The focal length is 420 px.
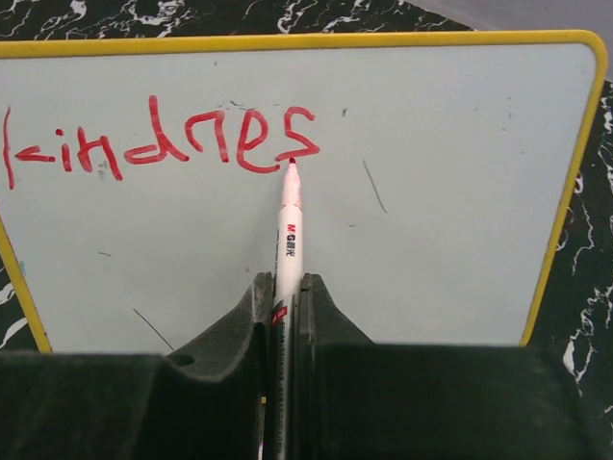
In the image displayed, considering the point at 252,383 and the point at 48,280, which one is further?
the point at 48,280

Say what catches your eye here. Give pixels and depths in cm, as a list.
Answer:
- white marker (289, 225): 15.7 cm

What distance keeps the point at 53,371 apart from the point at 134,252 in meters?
0.179

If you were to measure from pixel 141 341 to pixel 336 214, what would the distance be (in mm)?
125

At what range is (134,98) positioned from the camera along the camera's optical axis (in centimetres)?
17.1

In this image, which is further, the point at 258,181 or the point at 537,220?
the point at 537,220

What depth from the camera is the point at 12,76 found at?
0.525 ft

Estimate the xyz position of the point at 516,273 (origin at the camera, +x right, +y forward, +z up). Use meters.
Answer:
(0.128, 0.250, -0.027)

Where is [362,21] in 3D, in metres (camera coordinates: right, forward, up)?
(0.067, 0.497, 0.248)

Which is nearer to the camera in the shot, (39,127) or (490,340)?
(39,127)

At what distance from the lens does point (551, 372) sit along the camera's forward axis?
33mm

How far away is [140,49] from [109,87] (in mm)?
20

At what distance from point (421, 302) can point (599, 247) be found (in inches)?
9.12

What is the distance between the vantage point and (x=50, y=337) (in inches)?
8.41

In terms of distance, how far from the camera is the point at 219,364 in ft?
0.233

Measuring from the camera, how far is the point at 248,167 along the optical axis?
19.2 centimetres

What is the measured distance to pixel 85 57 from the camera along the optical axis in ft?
0.531

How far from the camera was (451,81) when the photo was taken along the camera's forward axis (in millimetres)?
192
